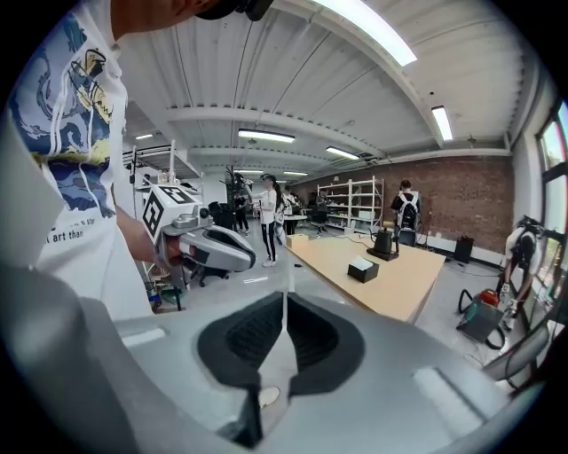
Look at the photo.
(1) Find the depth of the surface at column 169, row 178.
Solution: About 1278 millimeters.
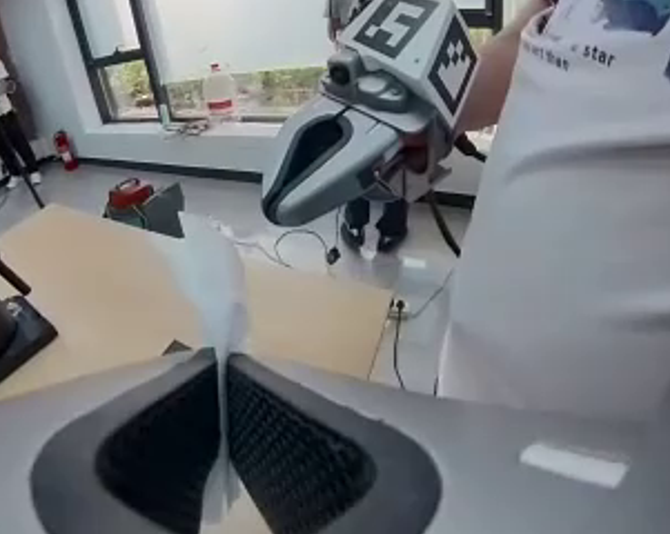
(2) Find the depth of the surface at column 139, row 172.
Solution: About 2650 millimeters.
